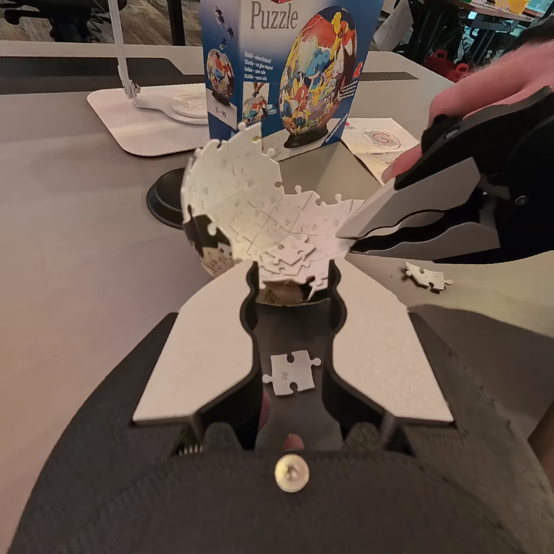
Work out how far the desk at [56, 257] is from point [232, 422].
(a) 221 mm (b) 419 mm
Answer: (a)
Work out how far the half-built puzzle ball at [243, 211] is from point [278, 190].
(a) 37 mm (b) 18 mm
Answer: (a)
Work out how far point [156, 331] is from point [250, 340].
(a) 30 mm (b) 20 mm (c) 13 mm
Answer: (a)
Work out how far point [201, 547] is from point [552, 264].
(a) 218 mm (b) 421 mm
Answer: (b)
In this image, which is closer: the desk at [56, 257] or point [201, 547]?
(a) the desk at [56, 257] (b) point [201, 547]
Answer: (b)
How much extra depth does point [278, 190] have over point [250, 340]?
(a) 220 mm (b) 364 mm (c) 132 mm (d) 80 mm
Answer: (c)
